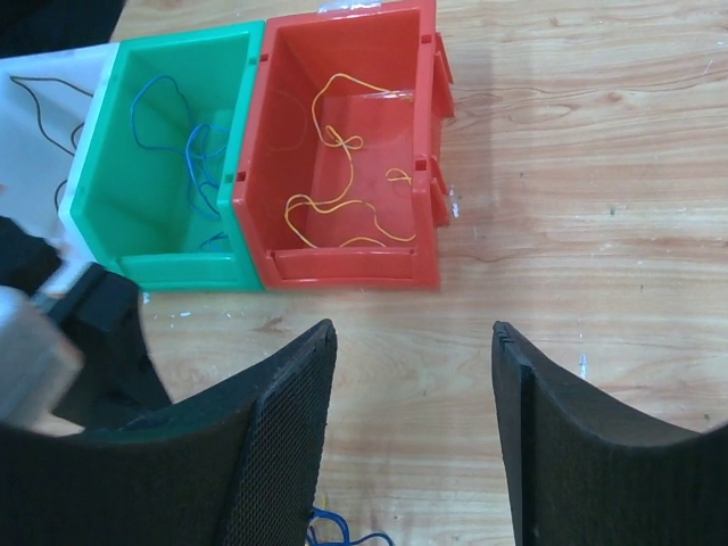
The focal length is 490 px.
To withdraw sideways from the green bin at x=132, y=190, should the gripper move to the left or to the right?
right
Need to move the gripper toward the white bin at x=32, y=167 — which way sideways should it go?
left
